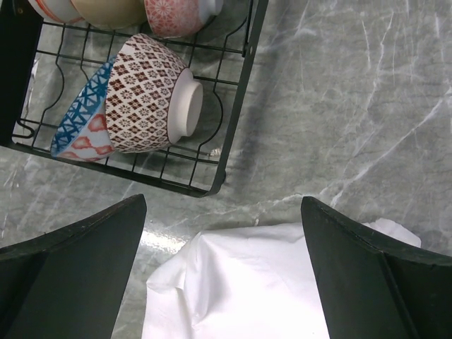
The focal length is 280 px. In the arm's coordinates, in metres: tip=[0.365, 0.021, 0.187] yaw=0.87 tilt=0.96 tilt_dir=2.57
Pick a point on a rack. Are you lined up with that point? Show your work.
Rack: at (191, 169)
Going straight down, the gripper lands at: (255, 194)
Error right in the image ≈ -0.078 m
Error up in the image ≈ 0.030 m
Image right, in the arm's axes = (cos(yaw), sin(yaw)) = (cos(0.87), sin(0.87)) = (0.645, 0.764)
Image up, in the arm's axes = (-sin(yaw), cos(yaw)) = (-0.764, 0.645)
Move = error right · image right + error up · image up = -0.078 · (0.645, 0.764) + 0.030 · (-0.764, 0.645) = (-0.073, -0.040) m
Goal = tip + move = (0.365, 0.021) + (-0.073, -0.040) = (0.292, -0.019) m
Length of the move = √((-0.073)² + (-0.040)²) = 0.083 m
Lined up (within 0.02 m)? 0.083 ≥ 0.02, so no
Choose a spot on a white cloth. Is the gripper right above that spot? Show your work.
White cloth: at (237, 282)
Going straight down, the gripper lands at: (255, 194)
Error right in the image ≈ -0.019 m
Error up in the image ≈ -0.097 m
Image right, in the arm's axes = (cos(yaw), sin(yaw)) = (cos(0.87), sin(0.87)) = (0.645, 0.764)
Image up, in the arm's axes = (-sin(yaw), cos(yaw)) = (-0.764, 0.645)
Move = error right · image right + error up · image up = -0.019 · (0.645, 0.764) + (-0.097) · (-0.764, 0.645) = (0.062, -0.077) m
Goal = tip + move = (0.365, 0.021) + (0.062, -0.077) = (0.427, -0.056) m
Length of the move = √(0.062² + (-0.077)²) = 0.099 m
Lined up (within 0.02 m)? 0.099 ≥ 0.02, so no
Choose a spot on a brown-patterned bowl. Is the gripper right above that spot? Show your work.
Brown-patterned bowl: at (154, 94)
Going straight down, the gripper lands at: (255, 194)
Error right in the image ≈ -0.073 m
Error up in the image ≈ 0.085 m
Image right, in the arm's axes = (cos(yaw), sin(yaw)) = (cos(0.87), sin(0.87)) = (0.645, 0.764)
Image up, in the arm's axes = (-sin(yaw), cos(yaw)) = (-0.764, 0.645)
Move = error right · image right + error up · image up = -0.073 · (0.645, 0.764) + 0.085 · (-0.764, 0.645) = (-0.112, -0.001) m
Goal = tip + move = (0.365, 0.021) + (-0.112, -0.001) = (0.253, 0.020) m
Length of the move = √((-0.112)² + (-0.001)²) = 0.112 m
Lined up (within 0.02 m)? 0.112 ≥ 0.02, so no
